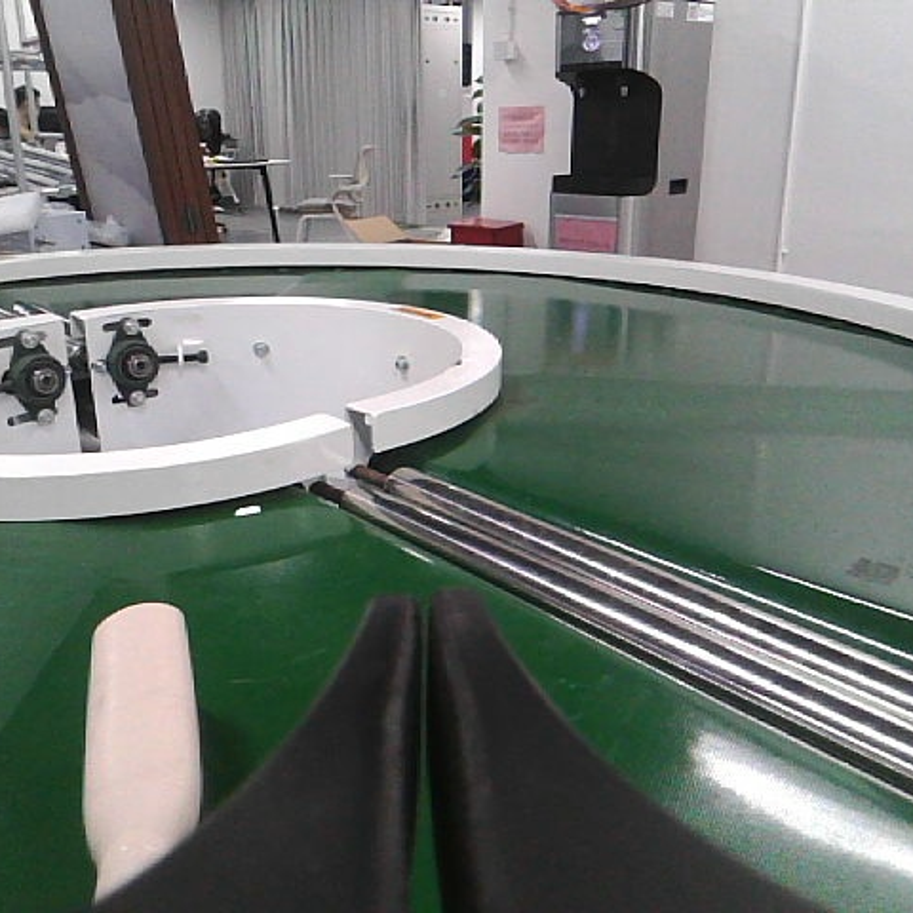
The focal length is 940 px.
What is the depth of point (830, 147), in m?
3.449
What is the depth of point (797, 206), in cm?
357.6
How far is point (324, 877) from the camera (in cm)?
6.1
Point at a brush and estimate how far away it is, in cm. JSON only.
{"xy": [141, 752], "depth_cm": 31.1}
